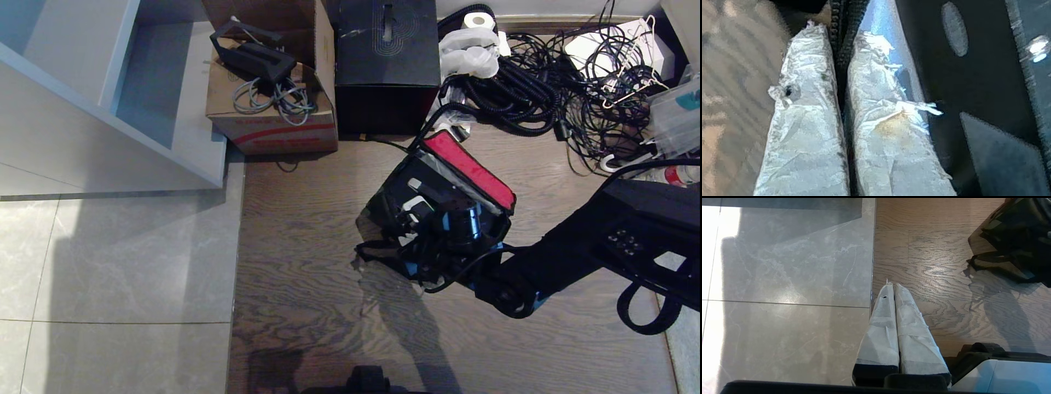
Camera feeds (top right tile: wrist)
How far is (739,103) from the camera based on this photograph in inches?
13.65

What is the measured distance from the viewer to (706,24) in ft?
1.069

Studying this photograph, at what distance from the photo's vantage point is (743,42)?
330 millimetres

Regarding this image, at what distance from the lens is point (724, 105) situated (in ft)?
1.139

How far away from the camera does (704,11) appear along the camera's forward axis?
0.323 m

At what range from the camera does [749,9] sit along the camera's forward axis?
1.056ft

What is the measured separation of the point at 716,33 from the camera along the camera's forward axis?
0.328 m

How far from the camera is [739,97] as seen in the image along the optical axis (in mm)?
345

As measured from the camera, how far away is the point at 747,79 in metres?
0.340
